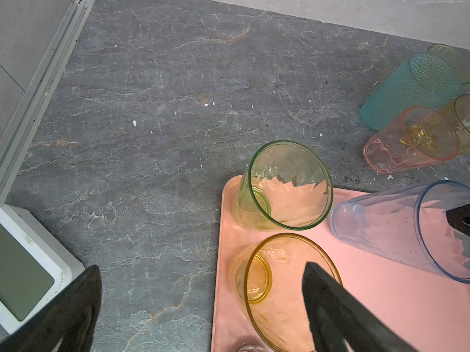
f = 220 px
Relative to where the gripper currently aims, the tray near 432,308 lies thirty-two centimetres to the right and twenty-four centimetres down.
Along the tool axis, the tray near 432,308 sits beyond the tool tip by twelve centimetres.
